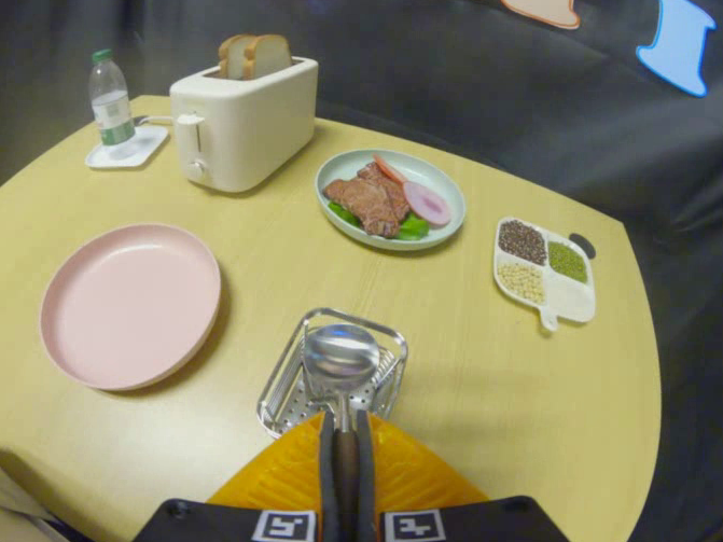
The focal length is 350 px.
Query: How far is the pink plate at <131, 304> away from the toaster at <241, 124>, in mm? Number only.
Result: 256
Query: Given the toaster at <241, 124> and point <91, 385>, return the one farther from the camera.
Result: toaster at <241, 124>
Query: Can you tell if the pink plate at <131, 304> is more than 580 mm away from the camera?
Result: no
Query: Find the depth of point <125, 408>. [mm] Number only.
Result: 248
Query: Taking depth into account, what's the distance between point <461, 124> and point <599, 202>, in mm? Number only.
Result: 339
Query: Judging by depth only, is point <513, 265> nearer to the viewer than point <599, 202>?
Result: yes
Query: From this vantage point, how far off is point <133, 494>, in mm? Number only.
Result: 196
